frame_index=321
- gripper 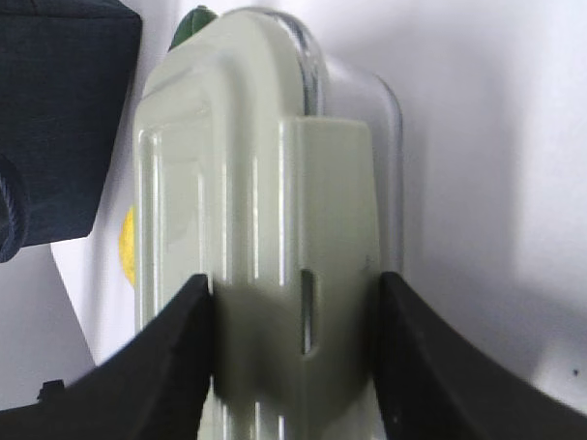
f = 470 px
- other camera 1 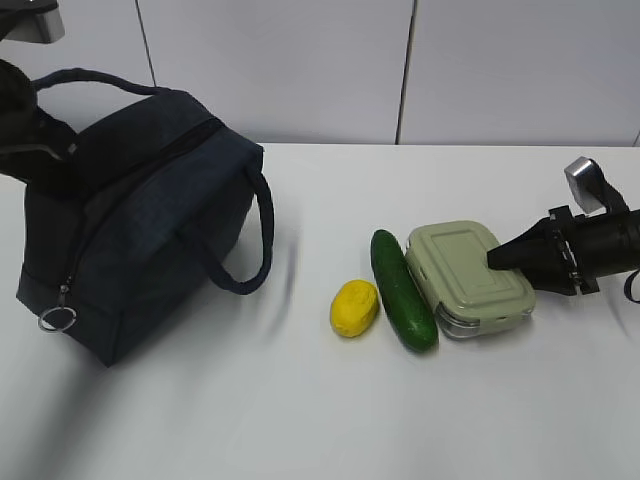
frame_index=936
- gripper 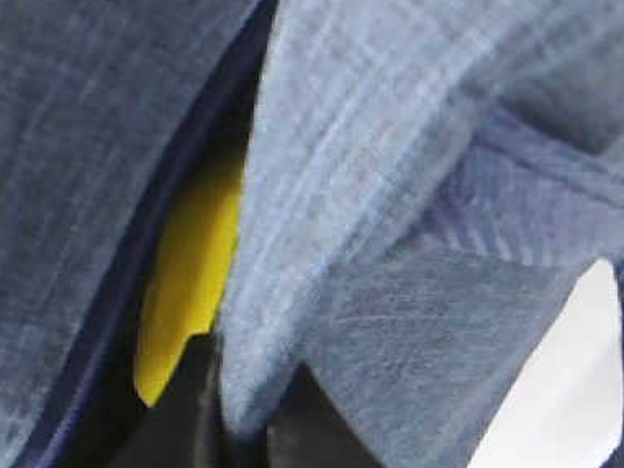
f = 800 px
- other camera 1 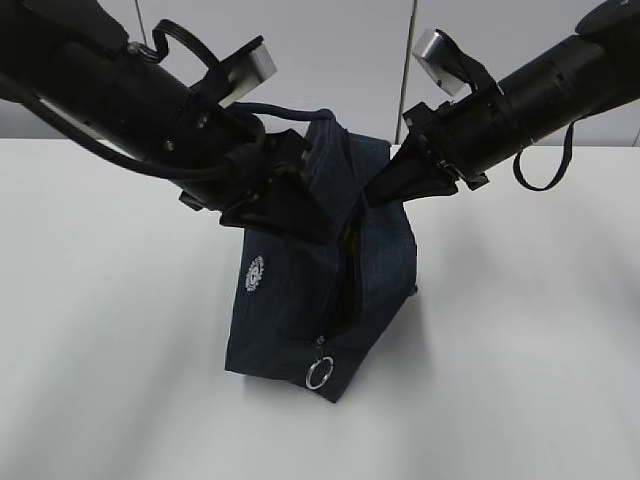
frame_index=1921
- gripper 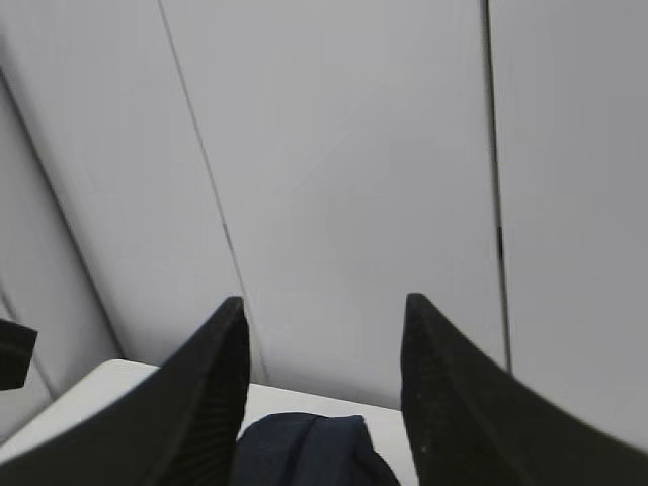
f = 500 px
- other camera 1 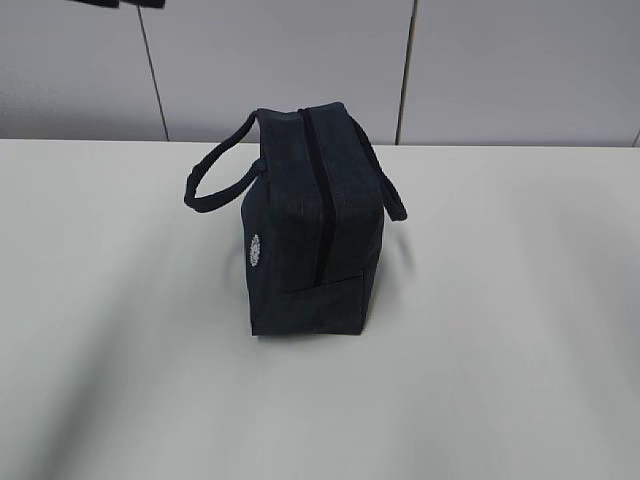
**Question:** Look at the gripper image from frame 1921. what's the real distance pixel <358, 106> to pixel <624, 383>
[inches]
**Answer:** 13.7 in

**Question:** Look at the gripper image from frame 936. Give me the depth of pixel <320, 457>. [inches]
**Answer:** 3.3 in

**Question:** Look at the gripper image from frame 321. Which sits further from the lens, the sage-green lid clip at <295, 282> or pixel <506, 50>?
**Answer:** pixel <506, 50>

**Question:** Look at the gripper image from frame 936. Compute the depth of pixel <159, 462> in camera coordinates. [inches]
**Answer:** 3.2 in

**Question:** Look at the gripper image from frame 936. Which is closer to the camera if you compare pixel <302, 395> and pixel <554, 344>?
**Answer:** pixel <302, 395>

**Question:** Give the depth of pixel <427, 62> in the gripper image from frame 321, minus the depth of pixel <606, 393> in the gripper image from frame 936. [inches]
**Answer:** -4.6 in

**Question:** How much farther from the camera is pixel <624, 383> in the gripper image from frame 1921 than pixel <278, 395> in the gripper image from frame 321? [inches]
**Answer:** 14.3 in

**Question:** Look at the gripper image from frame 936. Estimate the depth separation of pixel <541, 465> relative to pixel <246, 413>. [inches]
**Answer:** 6.8 in

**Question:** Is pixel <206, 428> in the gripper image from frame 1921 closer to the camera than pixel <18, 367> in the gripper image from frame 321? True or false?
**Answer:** true

